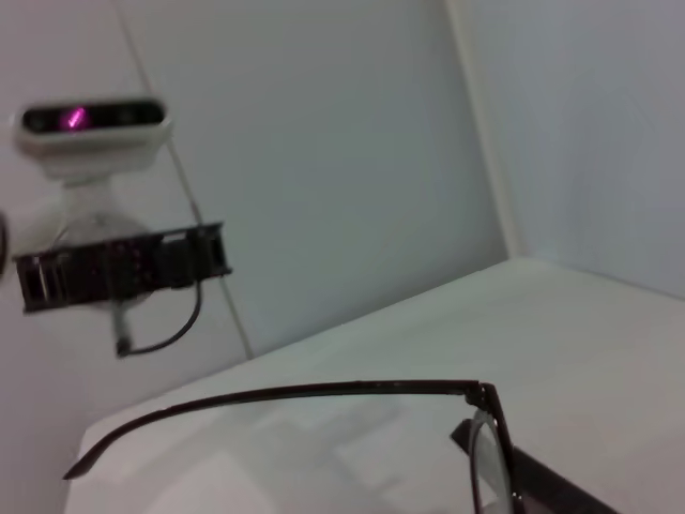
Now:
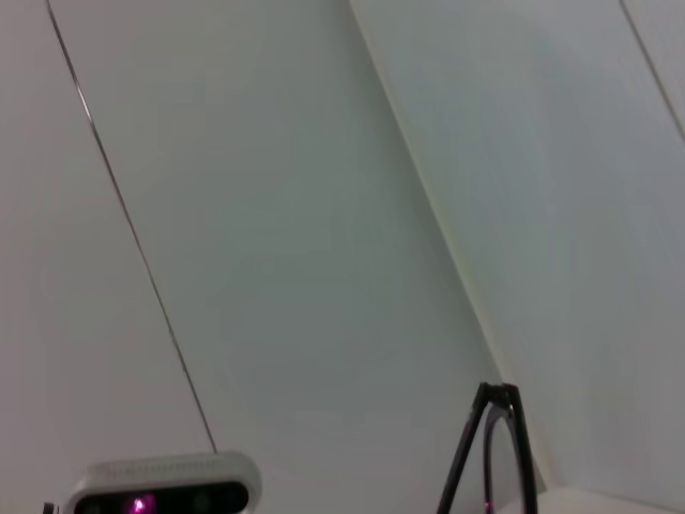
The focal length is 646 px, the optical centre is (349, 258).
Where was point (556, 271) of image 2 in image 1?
[549, 33]
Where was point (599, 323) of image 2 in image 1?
[583, 94]
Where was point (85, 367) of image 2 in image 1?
[41, 97]
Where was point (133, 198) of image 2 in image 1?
out of view
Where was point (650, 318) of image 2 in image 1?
[636, 90]
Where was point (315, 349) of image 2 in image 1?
[286, 102]
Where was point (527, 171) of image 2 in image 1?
out of view
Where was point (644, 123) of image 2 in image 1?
out of view
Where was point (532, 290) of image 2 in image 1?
[521, 55]
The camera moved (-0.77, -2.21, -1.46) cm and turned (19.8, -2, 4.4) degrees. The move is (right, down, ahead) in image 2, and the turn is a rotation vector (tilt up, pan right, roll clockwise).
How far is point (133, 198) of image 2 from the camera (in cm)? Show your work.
Same point in image 1: out of view, so can't triangulate
Estimated depth: about 75.8 cm
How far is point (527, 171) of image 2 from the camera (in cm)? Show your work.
Same point in image 1: out of view, so can't triangulate
Estimated depth: about 73.0 cm
